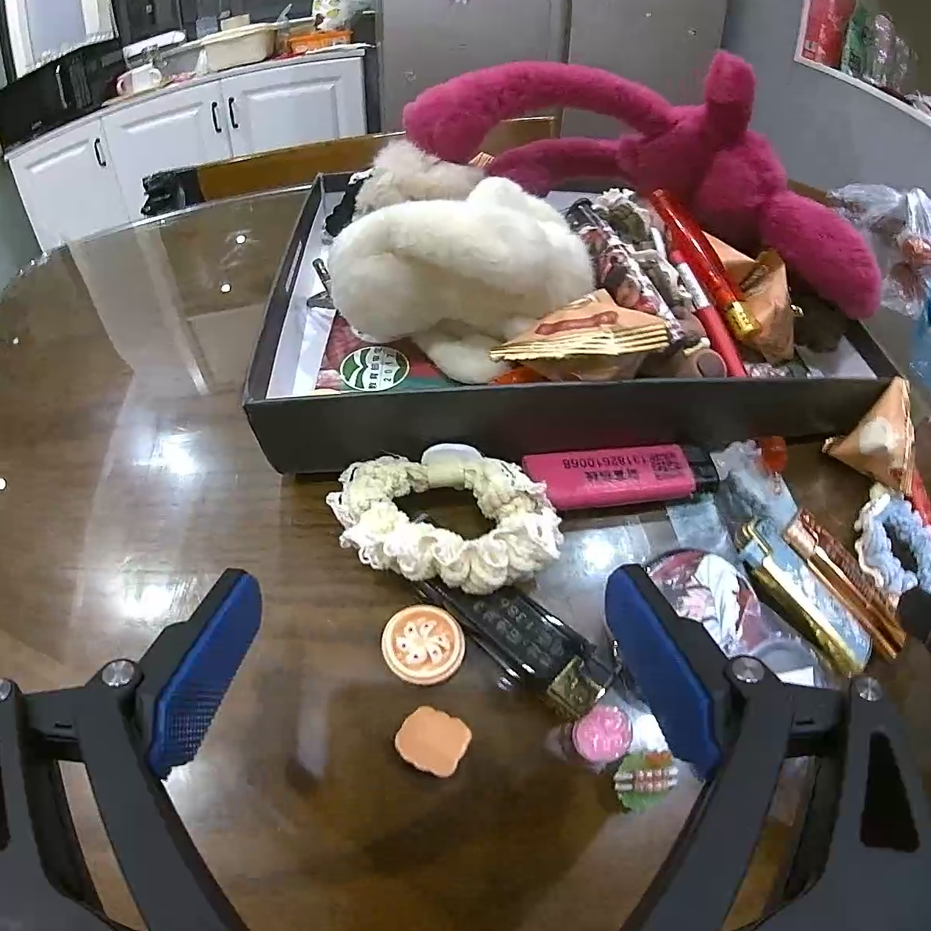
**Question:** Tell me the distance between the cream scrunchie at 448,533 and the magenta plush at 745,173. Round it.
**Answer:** It comes to 9 inches.

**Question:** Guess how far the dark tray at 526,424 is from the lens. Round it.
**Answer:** Somewhere near 6 inches.

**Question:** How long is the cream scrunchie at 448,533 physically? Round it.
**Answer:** close to 3 inches

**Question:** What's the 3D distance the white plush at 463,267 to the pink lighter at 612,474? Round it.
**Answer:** I'd say 4 inches.

